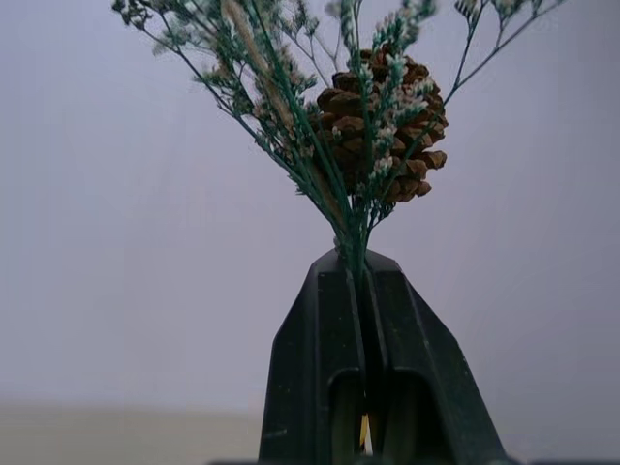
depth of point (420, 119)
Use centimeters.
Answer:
9.4
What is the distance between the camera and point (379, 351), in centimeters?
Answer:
6.5
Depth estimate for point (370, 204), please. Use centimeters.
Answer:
9.2
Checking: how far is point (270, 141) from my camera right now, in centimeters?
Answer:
10.2
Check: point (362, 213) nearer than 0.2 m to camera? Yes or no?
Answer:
yes
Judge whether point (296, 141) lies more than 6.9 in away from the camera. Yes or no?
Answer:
no
